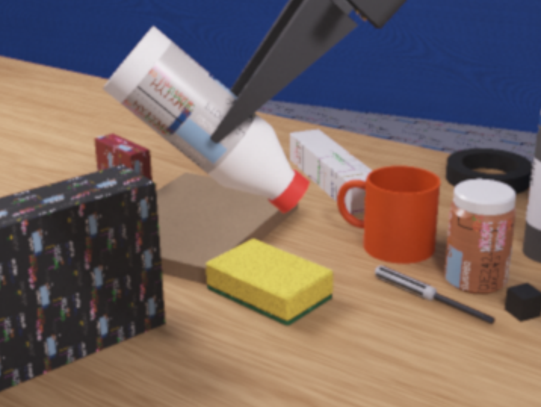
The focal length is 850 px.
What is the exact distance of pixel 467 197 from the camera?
2.739ft

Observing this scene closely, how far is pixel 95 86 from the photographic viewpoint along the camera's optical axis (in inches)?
61.51

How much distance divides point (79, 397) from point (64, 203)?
0.538 feet

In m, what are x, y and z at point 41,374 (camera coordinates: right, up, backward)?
(-0.200, -0.150, -0.752)

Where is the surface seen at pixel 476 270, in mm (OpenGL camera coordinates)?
(209, -67, -852)

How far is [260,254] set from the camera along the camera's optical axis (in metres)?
0.884

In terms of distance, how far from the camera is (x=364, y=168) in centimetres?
107.8

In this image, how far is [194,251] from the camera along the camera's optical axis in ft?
3.010

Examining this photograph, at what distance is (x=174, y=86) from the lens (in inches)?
21.90

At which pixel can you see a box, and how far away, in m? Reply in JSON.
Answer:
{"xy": [21, 285], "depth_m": 0.711}

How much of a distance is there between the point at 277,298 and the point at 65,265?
0.202 meters

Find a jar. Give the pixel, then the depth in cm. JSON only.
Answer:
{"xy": [479, 236], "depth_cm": 83.6}

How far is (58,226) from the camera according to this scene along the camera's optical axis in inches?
28.14

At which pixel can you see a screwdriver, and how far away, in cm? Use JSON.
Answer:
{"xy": [425, 291], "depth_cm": 85.3}

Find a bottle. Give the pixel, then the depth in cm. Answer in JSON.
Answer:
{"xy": [197, 115], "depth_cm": 56.2}

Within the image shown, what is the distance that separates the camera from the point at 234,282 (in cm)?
84.9
